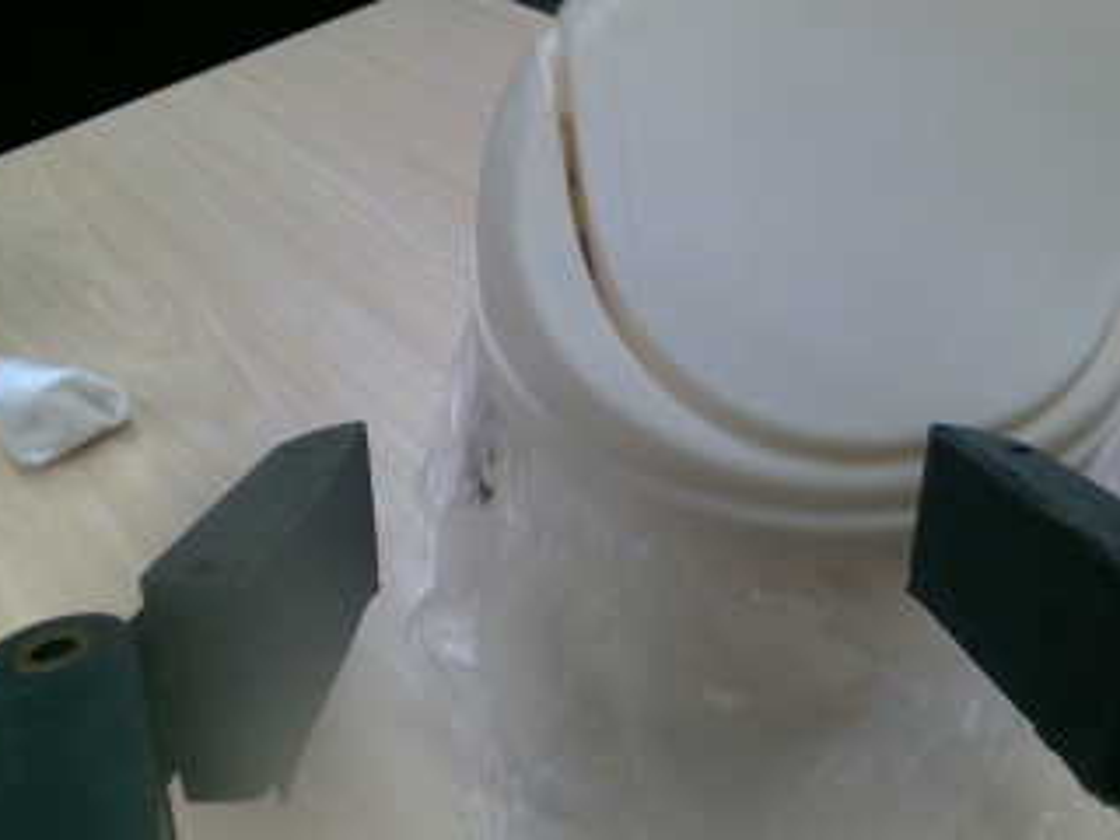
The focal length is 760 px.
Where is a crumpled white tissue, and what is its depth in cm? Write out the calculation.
Position in the image: (50, 407)
Edges: (34, 361), (79, 447)
Apparent size = sqrt((79 - 34)^2 + (447 - 361)^2) = 97 px
True size: about 3.7 cm
Depth = focal length * true size / apparent size = 760 * 3.7 / 97 = 29.0 cm
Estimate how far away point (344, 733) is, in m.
0.228
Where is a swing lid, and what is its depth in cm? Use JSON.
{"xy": [834, 264], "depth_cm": 12.3}
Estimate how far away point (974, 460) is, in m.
0.086
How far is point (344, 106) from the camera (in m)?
0.474
